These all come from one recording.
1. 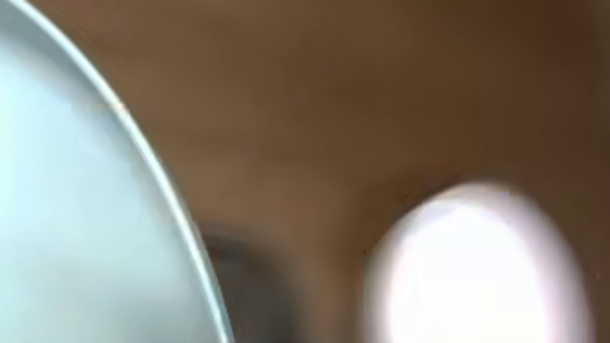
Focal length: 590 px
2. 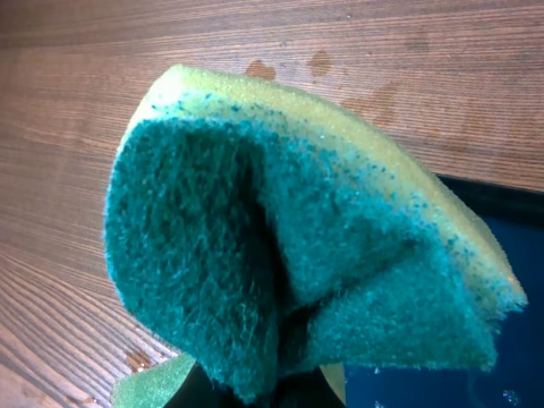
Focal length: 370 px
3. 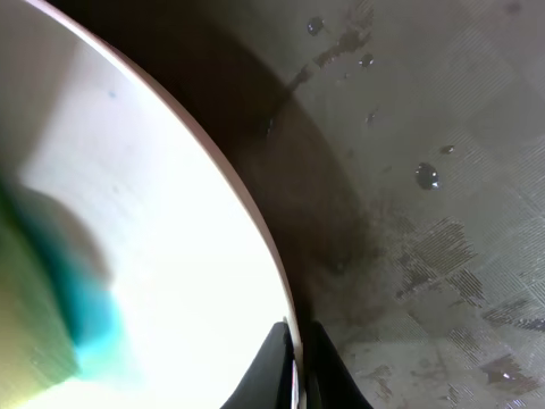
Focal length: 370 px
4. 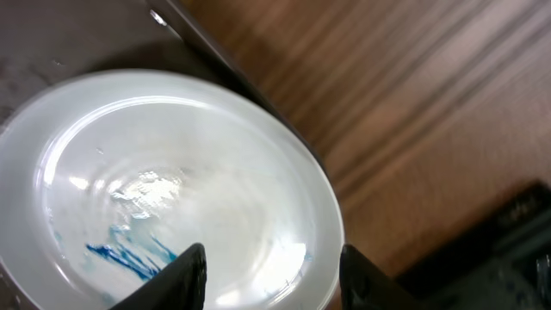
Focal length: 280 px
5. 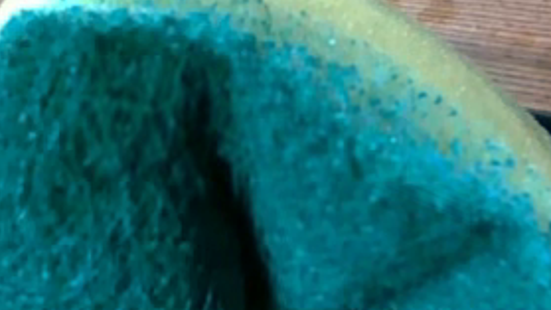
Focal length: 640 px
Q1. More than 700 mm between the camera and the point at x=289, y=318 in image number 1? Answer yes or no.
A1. no

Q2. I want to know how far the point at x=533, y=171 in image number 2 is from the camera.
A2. 207 mm

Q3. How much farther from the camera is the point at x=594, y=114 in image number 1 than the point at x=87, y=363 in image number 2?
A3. 354 mm

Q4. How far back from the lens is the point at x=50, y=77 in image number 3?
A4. 93 mm

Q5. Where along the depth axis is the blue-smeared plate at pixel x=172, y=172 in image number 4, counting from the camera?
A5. 147 mm

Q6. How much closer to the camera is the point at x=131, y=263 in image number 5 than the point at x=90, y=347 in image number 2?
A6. 235 mm

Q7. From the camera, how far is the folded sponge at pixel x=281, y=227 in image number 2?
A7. 62 mm

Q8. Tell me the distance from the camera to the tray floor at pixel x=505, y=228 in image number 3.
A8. 74 mm

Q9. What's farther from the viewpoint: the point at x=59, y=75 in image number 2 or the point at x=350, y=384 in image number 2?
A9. the point at x=59, y=75 in image number 2

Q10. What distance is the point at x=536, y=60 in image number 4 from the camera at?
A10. 139 mm

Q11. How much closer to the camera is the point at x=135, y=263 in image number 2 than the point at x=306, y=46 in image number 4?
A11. 68 mm

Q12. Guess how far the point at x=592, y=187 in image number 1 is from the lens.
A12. 600 mm

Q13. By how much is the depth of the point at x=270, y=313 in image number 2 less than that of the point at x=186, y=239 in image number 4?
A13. 100 mm

